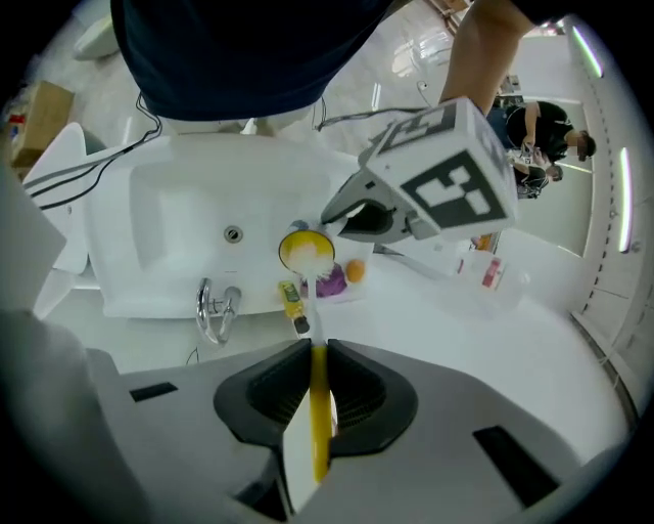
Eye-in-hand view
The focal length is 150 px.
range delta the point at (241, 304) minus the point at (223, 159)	12.5 cm
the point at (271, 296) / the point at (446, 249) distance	113.6 cm
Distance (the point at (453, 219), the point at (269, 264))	49.9 cm
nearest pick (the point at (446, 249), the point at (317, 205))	the point at (317, 205)
